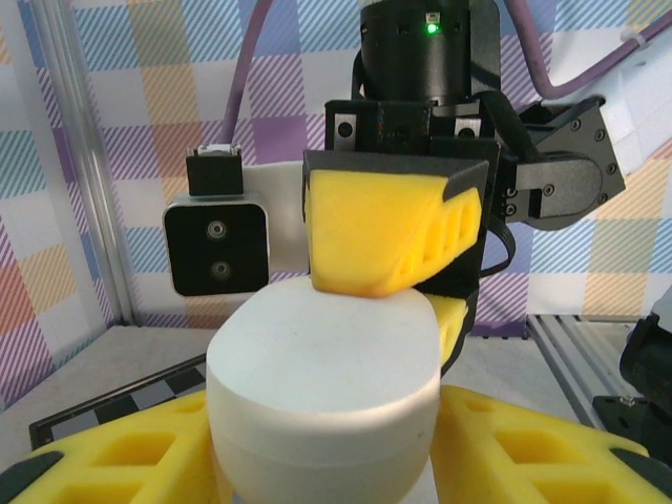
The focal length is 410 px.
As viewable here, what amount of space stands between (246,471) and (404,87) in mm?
186

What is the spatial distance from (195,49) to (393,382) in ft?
2.282

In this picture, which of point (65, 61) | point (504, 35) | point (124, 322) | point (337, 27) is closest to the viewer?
point (504, 35)

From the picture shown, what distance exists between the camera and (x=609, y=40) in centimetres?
55.3

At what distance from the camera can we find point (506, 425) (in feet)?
0.230

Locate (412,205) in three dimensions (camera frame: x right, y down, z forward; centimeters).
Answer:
(1.8, -1.0, 8.9)

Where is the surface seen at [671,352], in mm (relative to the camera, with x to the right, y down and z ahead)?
(281, 82, 336)

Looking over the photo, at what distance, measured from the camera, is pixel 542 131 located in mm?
226

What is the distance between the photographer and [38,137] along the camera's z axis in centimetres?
62.4

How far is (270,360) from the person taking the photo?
6.6cm

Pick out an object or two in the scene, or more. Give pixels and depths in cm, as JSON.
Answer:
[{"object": "charging case", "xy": [320, 378], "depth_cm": 6.2}]

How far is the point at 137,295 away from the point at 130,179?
0.750 ft

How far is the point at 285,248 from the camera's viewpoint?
18.4cm

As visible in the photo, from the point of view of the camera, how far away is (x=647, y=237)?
62.4 cm

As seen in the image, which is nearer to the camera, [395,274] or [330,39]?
[395,274]

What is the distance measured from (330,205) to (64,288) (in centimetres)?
72.8

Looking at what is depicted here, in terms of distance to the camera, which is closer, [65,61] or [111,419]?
[111,419]

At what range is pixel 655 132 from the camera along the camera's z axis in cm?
23.0
